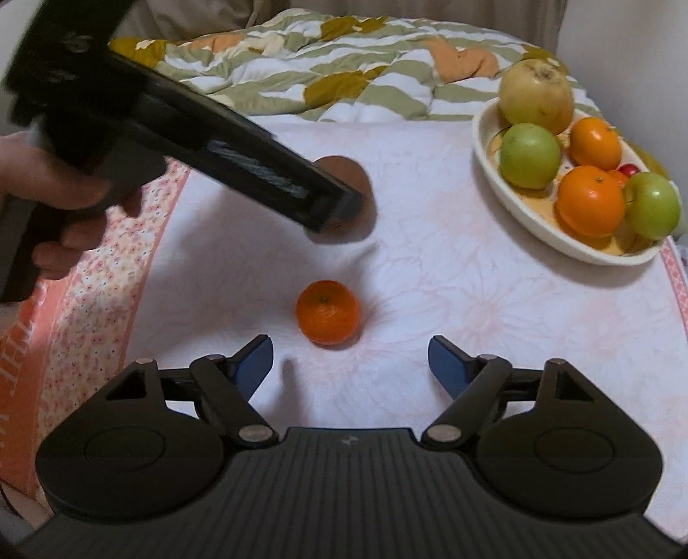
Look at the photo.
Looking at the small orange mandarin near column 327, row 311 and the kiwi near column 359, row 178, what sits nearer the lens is the small orange mandarin.
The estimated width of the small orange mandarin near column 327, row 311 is 1.4in.
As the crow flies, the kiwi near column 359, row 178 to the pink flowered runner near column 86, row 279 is 10.2in.
